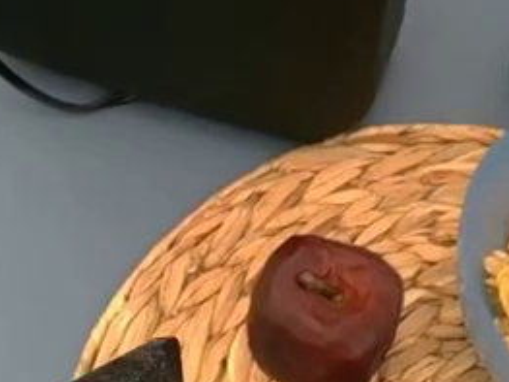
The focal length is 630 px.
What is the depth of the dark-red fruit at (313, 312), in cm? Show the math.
Physical span ≈ 5.5 cm
Edge pixels: (253, 283), (388, 350)
Span in the image = √((388 - 253)² + (350 - 283)²) = 151 px
Depth = focal length × physical span / span in the image = 630 × 5.5 / 151 = 22.9 cm
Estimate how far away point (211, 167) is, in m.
0.345
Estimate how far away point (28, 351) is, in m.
0.286
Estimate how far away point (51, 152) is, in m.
0.342
